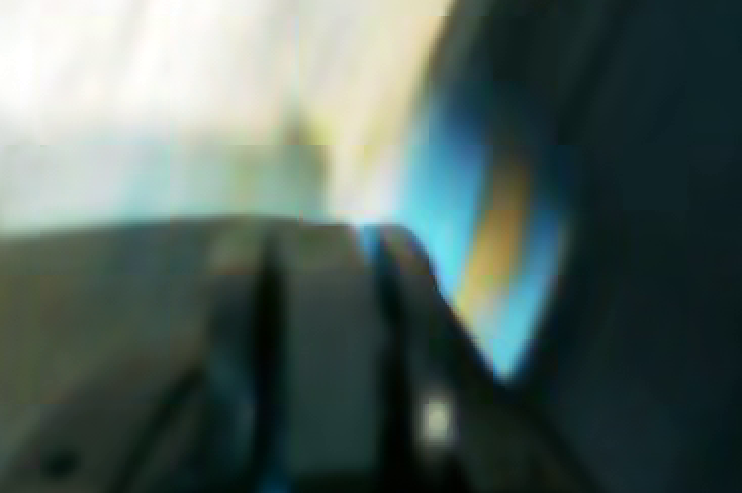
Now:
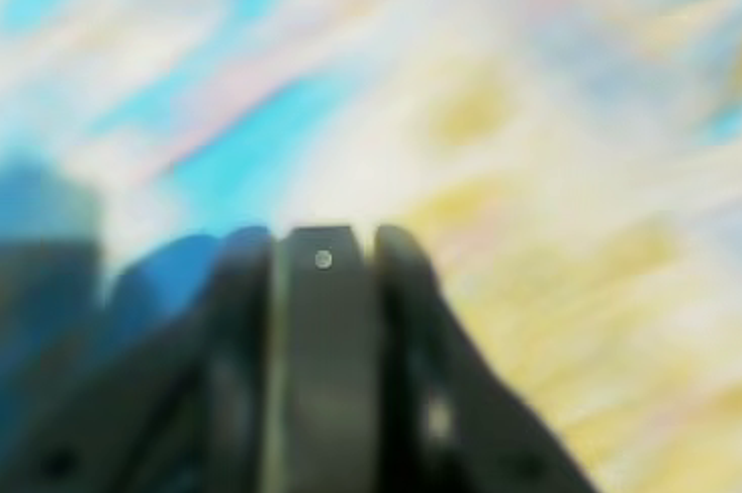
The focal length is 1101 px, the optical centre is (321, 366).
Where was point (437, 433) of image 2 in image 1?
on the gripper
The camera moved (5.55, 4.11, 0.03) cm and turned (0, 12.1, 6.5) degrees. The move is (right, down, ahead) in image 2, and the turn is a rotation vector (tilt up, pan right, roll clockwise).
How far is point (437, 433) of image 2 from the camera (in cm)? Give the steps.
Match in image 1: it moves with the camera, so can't triangulate
Depth by eye ≈ 9.1 cm
